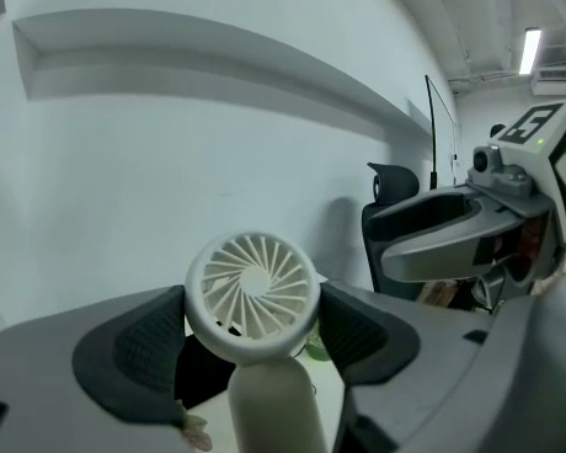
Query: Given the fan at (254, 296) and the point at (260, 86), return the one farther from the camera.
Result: The point at (260, 86).
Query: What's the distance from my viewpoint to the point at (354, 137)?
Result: 869 millimetres.
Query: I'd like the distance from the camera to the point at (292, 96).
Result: 597 millimetres.
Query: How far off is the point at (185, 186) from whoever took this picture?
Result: 462 millimetres.
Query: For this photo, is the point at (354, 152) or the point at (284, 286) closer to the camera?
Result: The point at (284, 286).
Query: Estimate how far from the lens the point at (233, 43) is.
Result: 345 millimetres.
